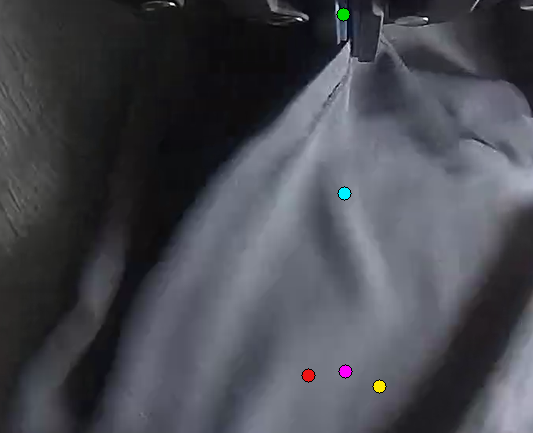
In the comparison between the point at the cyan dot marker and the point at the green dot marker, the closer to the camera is the point at the green dot marker.
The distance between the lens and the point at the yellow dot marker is 19.5 cm.
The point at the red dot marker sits 17.1 cm from the camera.
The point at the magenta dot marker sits 18.3 cm from the camera.
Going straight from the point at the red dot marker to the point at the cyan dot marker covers 5.7 cm.
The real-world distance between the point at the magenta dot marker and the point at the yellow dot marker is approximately 2.0 cm.
